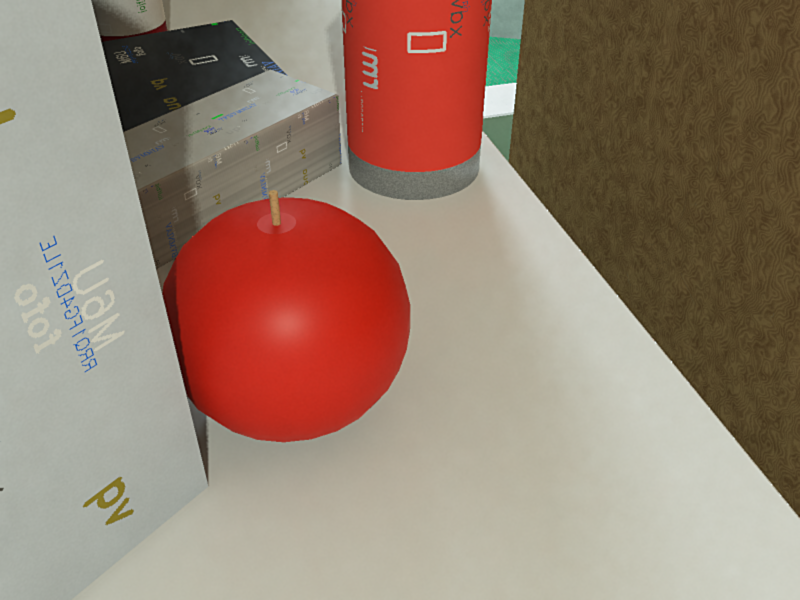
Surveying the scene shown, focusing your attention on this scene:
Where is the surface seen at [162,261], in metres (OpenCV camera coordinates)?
(-0.099, -0.016, 0.328)

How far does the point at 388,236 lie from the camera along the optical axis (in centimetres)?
34.7

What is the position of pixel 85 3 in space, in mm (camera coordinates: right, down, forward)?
(-59, -56, 148)

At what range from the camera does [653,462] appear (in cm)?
25.0

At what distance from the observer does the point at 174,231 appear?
1.070 ft

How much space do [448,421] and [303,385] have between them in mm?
66

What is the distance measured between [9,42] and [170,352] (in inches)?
3.46

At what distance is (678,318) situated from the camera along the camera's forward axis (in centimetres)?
72.6

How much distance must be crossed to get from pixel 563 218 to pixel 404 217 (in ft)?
1.95

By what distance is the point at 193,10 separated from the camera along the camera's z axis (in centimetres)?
56.9

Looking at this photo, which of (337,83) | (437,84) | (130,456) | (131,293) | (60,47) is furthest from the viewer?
(337,83)

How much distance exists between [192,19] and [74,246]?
1.431ft

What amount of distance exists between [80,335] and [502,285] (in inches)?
7.17

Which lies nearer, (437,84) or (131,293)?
(131,293)

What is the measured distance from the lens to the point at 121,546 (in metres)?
0.22

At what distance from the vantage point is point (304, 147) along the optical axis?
0.37 metres

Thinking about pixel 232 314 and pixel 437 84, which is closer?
pixel 232 314

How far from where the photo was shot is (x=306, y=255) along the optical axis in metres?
0.22

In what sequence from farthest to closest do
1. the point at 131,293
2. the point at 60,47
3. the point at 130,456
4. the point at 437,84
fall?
the point at 437,84
the point at 130,456
the point at 131,293
the point at 60,47

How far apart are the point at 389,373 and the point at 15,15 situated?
0.14m

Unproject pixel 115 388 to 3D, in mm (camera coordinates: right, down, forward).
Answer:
(-70, 22, 194)

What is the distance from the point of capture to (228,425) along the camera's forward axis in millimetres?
231

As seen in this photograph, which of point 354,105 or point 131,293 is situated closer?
point 131,293
